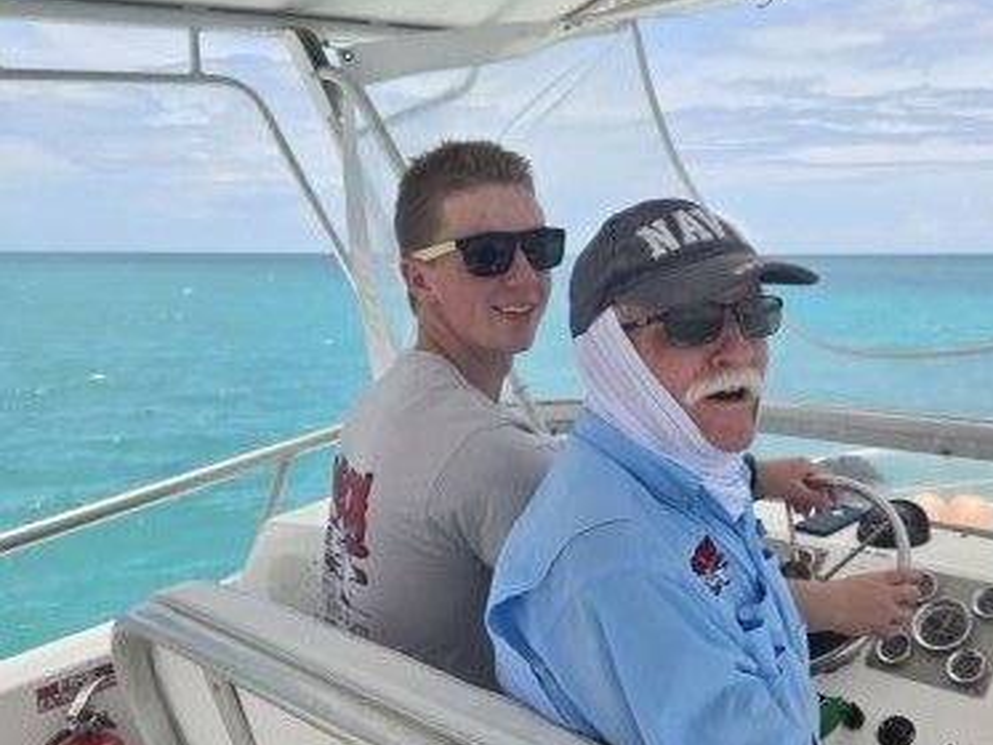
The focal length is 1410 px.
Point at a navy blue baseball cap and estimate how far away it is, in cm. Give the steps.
Pixel: (666, 262)
Opposite edges: (571, 275), (813, 272)
Apparent span = sqrt((813 - 571)**2 + (275 - 272)**2) = 242 px
True span ~ 23.4 cm
Depth = focal length * true span / apparent span = 1410 * 23.4 / 242 = 136.3 cm
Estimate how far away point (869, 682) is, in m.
1.777
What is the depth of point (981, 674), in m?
1.716
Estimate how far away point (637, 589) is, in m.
1.174
